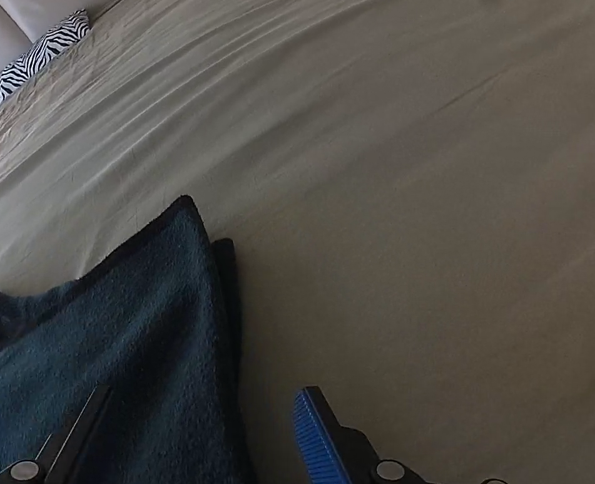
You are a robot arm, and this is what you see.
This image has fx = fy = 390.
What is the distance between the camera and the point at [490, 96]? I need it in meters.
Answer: 0.221 meters
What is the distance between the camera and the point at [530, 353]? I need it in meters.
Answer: 0.136 meters
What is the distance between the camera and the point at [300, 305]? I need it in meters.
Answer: 0.183 meters
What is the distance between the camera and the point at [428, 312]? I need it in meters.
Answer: 0.162 meters
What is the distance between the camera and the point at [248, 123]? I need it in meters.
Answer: 0.281 meters
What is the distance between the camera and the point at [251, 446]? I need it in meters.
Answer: 0.147 meters
